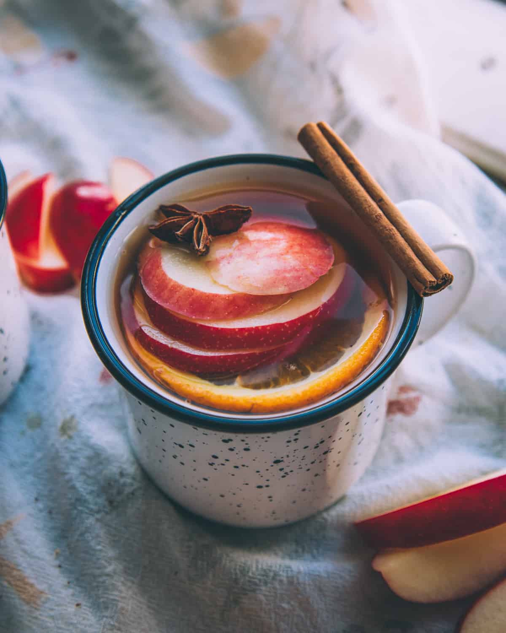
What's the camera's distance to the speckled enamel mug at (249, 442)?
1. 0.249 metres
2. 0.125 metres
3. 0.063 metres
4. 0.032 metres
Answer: 1
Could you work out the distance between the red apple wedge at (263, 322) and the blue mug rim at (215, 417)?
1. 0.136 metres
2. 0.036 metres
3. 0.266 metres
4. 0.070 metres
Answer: 2
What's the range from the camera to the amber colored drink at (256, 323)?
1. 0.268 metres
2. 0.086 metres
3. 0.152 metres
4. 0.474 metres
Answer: 1
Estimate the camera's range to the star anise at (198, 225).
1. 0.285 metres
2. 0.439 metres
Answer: 1
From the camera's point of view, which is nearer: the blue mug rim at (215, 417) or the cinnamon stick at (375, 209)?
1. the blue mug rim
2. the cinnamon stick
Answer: 1
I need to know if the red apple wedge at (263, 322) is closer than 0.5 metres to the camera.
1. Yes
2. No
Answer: 1
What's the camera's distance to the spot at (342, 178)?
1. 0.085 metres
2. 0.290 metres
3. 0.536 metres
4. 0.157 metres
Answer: 2
